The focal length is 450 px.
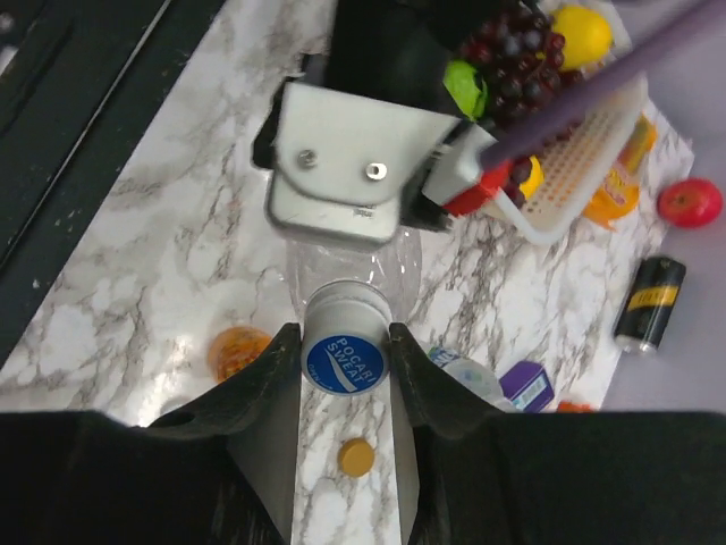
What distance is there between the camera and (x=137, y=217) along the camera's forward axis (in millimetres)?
380

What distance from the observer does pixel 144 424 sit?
0.391 meters

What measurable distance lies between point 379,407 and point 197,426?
0.437 meters

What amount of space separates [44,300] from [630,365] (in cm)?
72.9

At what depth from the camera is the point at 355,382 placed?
0.146 meters

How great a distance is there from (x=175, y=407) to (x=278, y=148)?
34.5 centimetres

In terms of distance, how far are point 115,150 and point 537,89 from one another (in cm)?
38.1

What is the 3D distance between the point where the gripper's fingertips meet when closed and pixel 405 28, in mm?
118

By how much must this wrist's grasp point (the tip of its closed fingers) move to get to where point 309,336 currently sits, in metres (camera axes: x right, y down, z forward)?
(-0.012, 0.000, -0.008)

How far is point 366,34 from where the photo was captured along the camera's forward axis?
0.570ft

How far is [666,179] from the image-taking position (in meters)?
0.668

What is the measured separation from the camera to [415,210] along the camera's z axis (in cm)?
13.9

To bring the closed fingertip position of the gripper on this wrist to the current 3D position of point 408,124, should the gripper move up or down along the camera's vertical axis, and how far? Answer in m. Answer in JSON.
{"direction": "up", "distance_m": 0.064}

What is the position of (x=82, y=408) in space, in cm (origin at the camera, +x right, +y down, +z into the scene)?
(-23.9, 11.2, 37.0)

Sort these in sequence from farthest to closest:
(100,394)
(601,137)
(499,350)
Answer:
1. (499,350)
2. (601,137)
3. (100,394)

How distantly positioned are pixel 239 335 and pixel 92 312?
122mm

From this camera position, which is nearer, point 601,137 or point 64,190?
point 64,190

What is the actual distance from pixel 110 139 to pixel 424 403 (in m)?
0.391

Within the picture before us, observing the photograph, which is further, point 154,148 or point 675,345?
point 675,345

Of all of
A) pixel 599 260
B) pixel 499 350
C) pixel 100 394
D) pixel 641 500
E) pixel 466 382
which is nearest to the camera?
pixel 641 500

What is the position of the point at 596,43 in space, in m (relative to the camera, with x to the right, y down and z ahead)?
(0.239, -0.239, 0.456)

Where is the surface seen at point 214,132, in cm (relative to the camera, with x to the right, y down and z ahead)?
(-13.7, -12.9, 40.2)

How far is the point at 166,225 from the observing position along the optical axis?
390 mm

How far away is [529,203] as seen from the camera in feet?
1.582

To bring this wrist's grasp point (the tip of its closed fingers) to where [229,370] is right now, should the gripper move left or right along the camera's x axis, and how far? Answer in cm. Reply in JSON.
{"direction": "left", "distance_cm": 10.8}

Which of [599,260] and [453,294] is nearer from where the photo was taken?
[453,294]

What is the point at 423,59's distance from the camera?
178 mm
